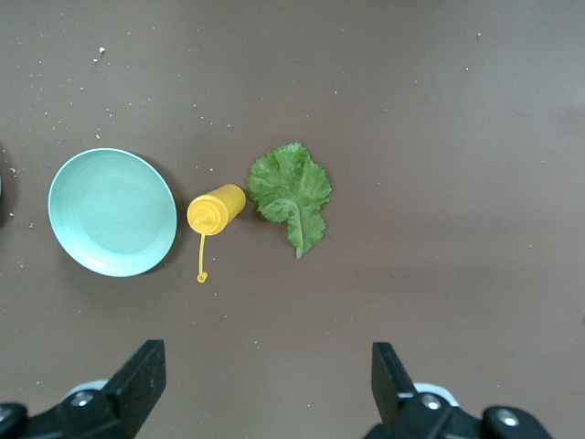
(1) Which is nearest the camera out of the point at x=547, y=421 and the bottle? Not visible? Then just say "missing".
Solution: The bottle.
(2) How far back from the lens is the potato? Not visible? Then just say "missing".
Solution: missing
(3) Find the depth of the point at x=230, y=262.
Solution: Around 57 cm.
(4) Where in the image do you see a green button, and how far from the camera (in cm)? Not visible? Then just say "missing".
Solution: missing
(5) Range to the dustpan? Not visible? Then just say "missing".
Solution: missing
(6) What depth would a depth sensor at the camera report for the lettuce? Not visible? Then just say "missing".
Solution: Around 53 cm.
